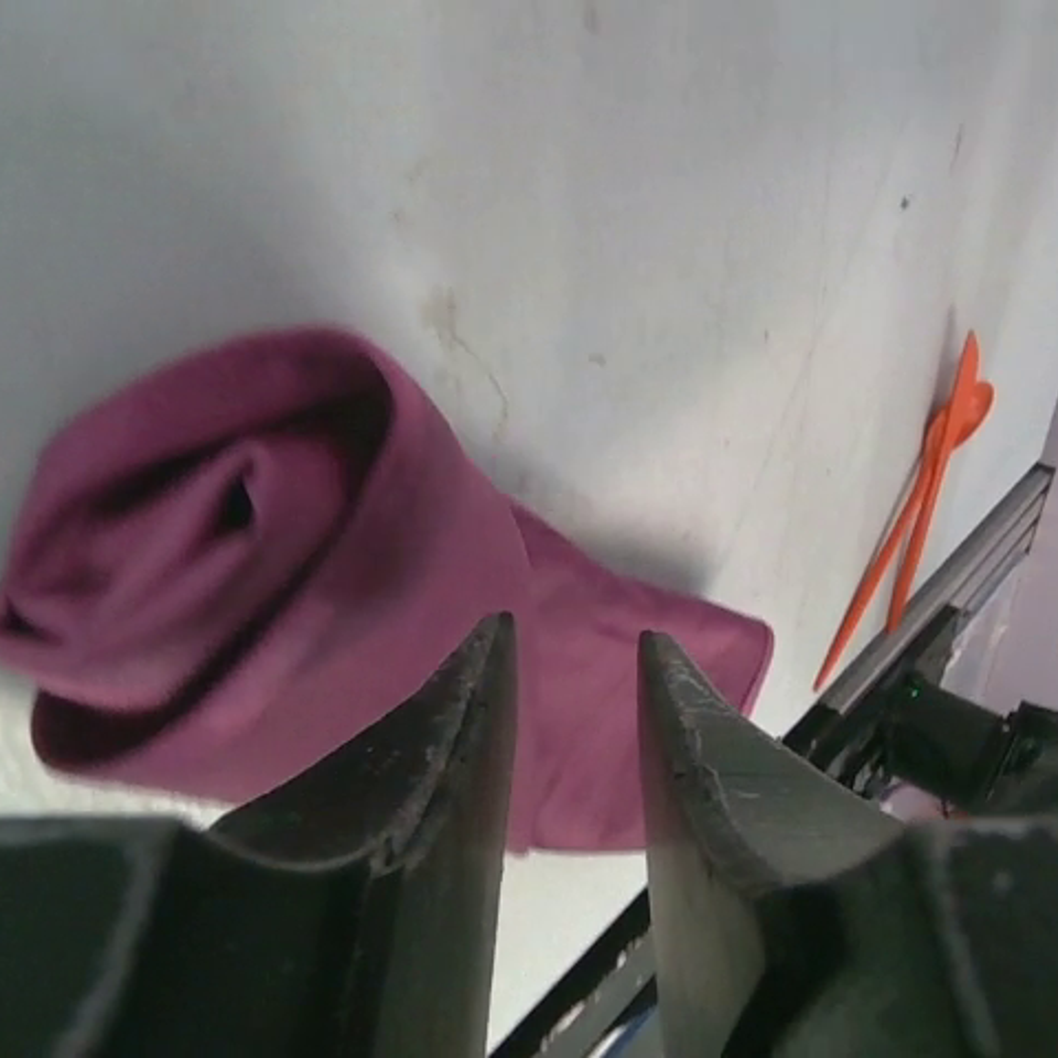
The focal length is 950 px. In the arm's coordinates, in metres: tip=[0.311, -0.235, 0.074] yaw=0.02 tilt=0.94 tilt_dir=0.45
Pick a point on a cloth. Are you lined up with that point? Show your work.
Cloth: pixel (272, 545)
Going straight down, the gripper lands at: (406, 563)
Gap right in the picture ≈ -0.022 m
Gap up in the picture ≈ 0.011 m
Picture right, in the arm's axes = (cos(yaw), sin(yaw)) = (cos(0.02), sin(0.02)) = (1.000, 0.020)
Picture up, in the arm's axes = (-sin(yaw), cos(yaw)) = (-0.020, 1.000)
Move = gap right × picture right + gap up × picture up = -0.022 × (1.000, 0.020) + 0.011 × (-0.020, 1.000) = (-0.022, 0.011) m
Target = tip + move = (0.311, -0.235) + (-0.022, 0.011) = (0.289, -0.224) m
Distance to move = √((-0.022)² + 0.011²) = 0.025 m
Lined up (within 0.02 m)? 0.025 ≥ 0.02, so no
